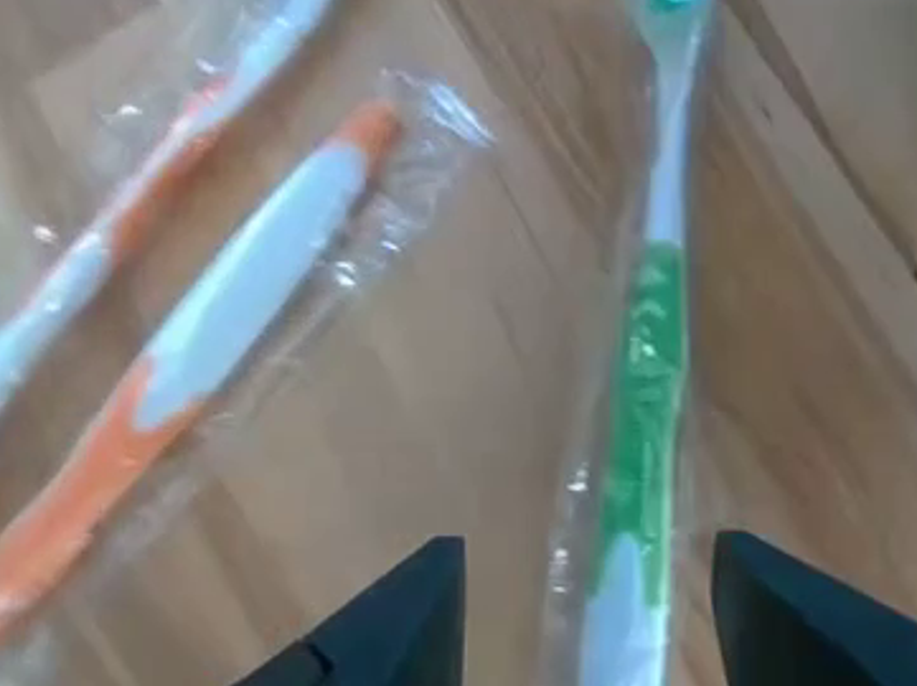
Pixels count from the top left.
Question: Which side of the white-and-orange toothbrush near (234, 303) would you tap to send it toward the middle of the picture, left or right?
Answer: left

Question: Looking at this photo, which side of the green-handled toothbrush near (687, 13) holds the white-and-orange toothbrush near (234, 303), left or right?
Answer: left

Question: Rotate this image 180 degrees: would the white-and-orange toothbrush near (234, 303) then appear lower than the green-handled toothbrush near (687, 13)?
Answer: no

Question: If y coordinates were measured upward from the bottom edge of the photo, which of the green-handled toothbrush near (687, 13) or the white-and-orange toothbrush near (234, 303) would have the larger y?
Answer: the green-handled toothbrush

